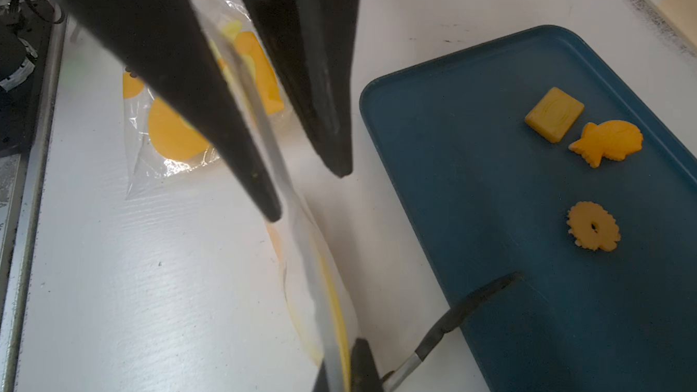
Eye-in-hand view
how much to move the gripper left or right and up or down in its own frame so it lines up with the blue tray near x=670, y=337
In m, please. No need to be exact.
Right by 0.24 meters, down by 0.14 meters
